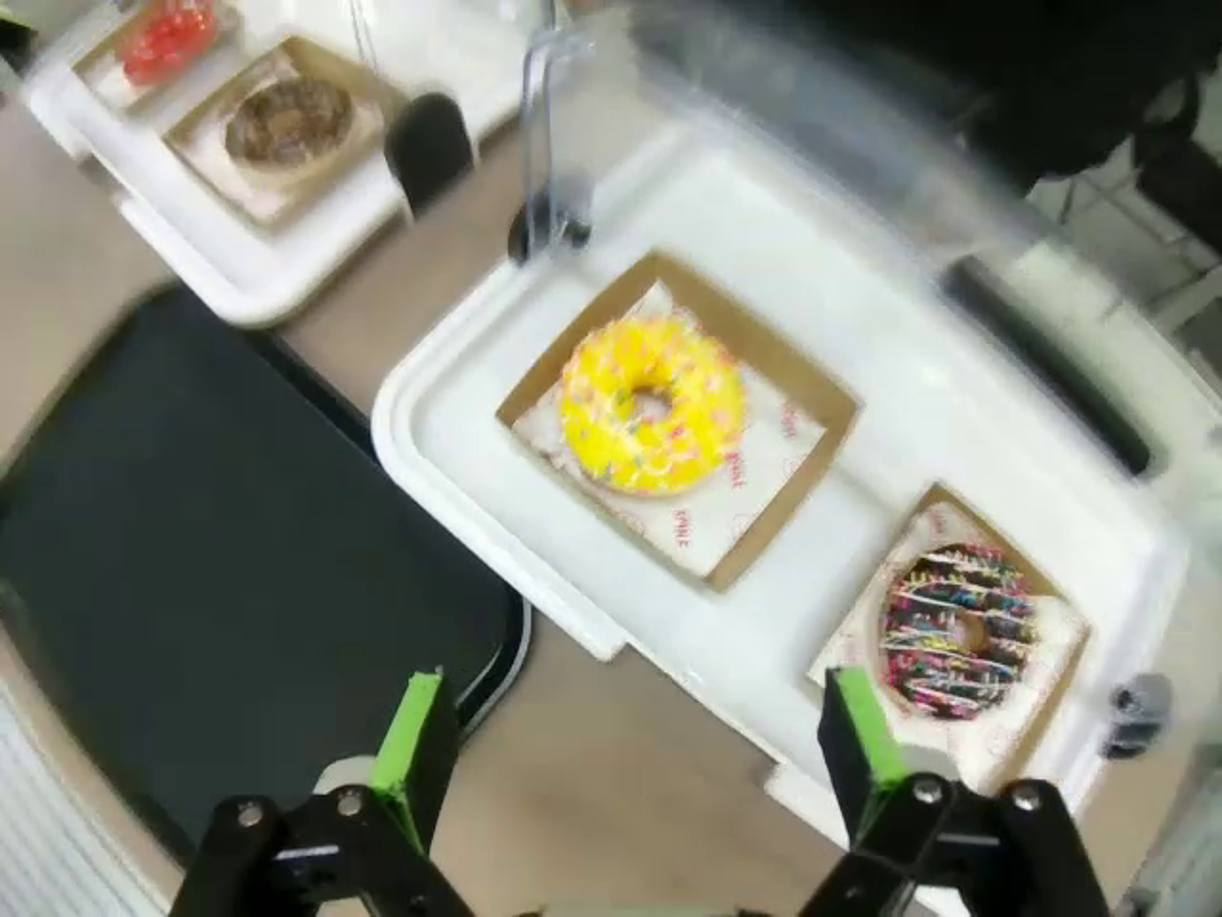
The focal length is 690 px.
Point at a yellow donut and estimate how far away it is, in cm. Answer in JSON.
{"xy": [631, 453], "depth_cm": 32.9}
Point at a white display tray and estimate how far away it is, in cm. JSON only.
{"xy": [951, 415], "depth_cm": 37.9}
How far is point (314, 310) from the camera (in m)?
0.379
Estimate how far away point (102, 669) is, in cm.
31.8
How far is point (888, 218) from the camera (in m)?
0.380
